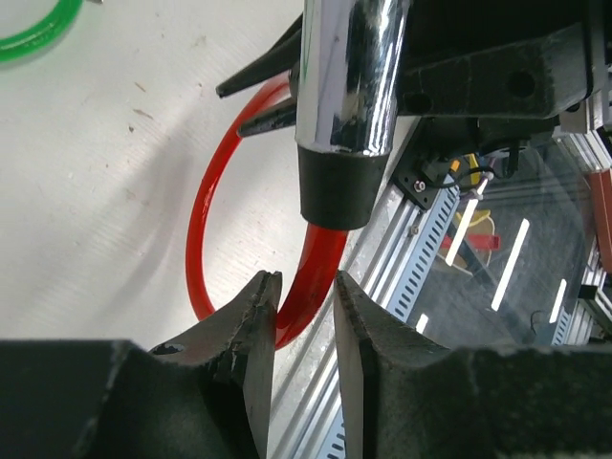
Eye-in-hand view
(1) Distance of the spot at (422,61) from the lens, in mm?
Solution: 121mm
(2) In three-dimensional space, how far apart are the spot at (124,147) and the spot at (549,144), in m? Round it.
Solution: 0.67m
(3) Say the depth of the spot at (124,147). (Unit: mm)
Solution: 295mm
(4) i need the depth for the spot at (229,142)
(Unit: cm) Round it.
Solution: 24cm
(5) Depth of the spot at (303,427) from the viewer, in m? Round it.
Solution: 0.38m
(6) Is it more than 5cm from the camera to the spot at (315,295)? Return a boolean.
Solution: true
